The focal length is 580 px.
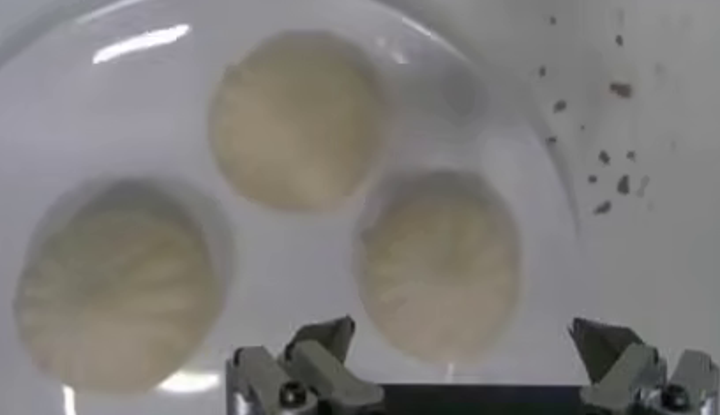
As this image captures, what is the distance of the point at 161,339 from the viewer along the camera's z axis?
10.05 inches

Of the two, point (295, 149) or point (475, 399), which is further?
point (295, 149)

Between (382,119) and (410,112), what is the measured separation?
15 mm

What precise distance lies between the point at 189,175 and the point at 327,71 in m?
0.083

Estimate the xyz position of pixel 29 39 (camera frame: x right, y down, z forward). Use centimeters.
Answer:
(-15.2, -7.8, 28.9)

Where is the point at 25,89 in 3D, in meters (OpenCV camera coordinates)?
(-0.146, -0.052, 0.275)

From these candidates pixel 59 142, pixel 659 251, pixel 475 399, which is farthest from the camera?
pixel 659 251

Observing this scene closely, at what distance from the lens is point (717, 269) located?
33.5cm

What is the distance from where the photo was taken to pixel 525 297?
308 mm

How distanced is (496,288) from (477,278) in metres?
0.012

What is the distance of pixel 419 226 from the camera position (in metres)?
0.302

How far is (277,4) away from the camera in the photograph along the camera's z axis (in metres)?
0.287

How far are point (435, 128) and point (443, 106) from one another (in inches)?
0.47

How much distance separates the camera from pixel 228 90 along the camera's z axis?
11.27 inches

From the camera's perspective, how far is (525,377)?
0.309 metres

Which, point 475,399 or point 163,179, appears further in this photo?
point 163,179

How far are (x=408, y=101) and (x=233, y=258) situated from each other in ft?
0.384

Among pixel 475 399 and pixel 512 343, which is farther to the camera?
pixel 512 343

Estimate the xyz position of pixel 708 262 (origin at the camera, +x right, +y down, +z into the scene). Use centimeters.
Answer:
(21.5, 3.4, 33.4)

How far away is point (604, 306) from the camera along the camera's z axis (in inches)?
12.52

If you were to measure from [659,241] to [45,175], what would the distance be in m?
0.323

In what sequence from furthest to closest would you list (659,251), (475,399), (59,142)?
1. (659,251)
2. (59,142)
3. (475,399)

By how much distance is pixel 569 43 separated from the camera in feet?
1.056
